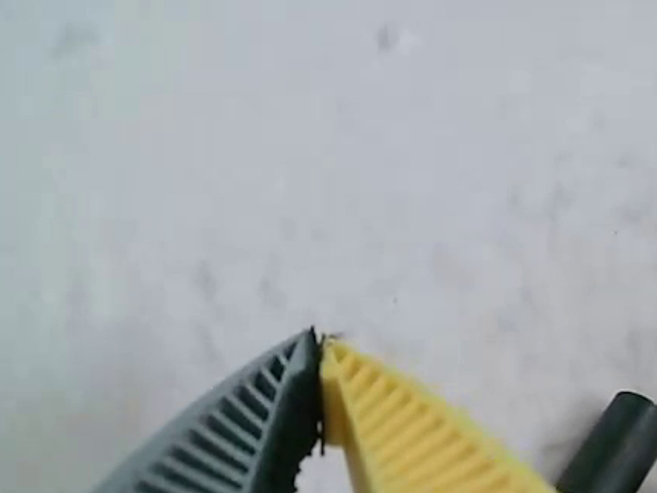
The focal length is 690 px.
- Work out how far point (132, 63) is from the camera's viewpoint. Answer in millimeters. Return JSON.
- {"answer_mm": 300}
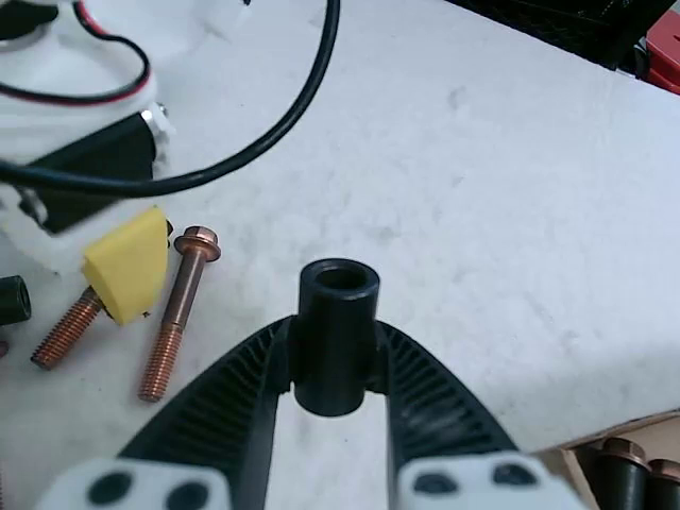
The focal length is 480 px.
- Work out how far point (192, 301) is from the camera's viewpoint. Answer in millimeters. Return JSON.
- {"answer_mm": 200}
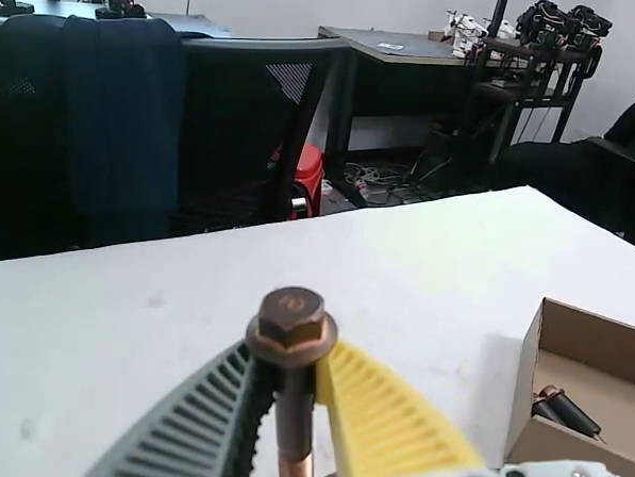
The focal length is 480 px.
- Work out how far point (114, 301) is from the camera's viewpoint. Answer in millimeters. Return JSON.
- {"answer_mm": 524}
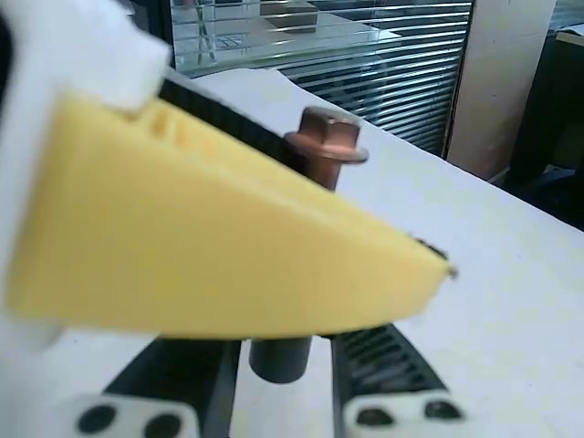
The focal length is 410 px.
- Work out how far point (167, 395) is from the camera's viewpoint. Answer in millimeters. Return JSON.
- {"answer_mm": 81}
